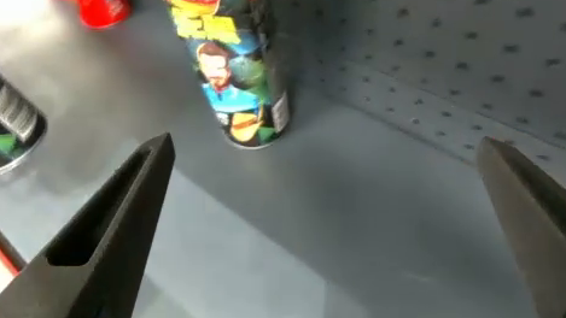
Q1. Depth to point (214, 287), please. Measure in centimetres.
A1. 30.2 centimetres.

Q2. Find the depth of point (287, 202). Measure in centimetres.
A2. 33.2 centimetres.

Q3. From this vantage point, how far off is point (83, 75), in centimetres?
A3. 46.2 centimetres.

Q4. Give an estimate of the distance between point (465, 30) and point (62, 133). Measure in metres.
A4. 0.387 metres.

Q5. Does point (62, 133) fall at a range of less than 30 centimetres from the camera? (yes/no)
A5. No.

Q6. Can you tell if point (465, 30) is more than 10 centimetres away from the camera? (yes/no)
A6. Yes.

